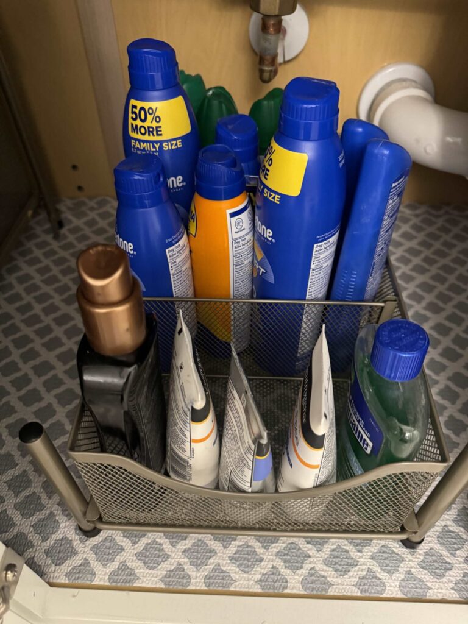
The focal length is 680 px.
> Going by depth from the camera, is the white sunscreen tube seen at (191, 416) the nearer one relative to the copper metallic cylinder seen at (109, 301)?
Nope
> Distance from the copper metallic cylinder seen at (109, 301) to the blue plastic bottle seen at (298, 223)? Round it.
About 16 centimeters apart.
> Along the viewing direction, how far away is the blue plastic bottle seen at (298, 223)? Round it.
Its depth is about 49 centimeters.
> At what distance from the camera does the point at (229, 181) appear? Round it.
Maybe 49 centimeters.
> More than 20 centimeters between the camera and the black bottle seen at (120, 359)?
Yep
